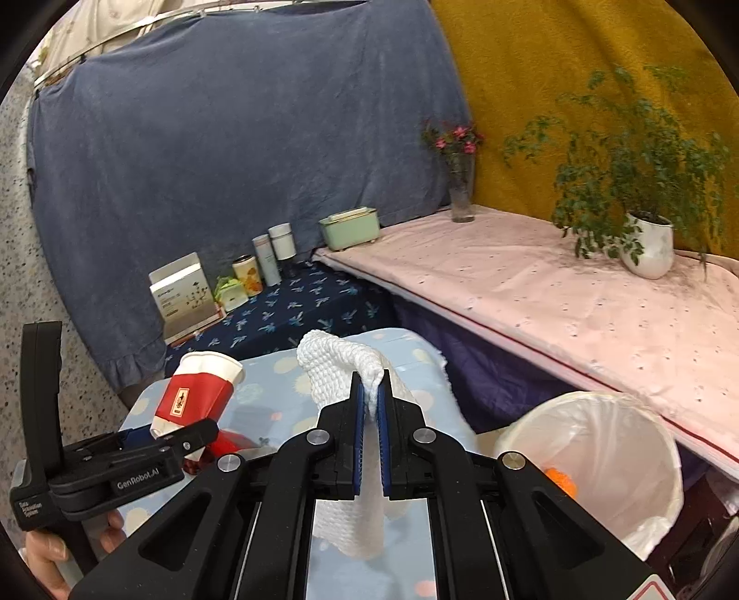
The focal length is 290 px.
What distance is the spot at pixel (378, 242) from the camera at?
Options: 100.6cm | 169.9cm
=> 100.6cm
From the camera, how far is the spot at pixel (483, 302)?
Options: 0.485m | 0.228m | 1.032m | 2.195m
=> 0.485m
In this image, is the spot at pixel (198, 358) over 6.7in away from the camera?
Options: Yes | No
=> Yes
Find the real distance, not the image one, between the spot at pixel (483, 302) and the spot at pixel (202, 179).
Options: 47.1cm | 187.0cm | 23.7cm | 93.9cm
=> 93.9cm
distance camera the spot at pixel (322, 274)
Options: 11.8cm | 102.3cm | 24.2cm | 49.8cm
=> 102.3cm
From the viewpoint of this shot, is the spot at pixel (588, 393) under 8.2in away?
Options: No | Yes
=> No
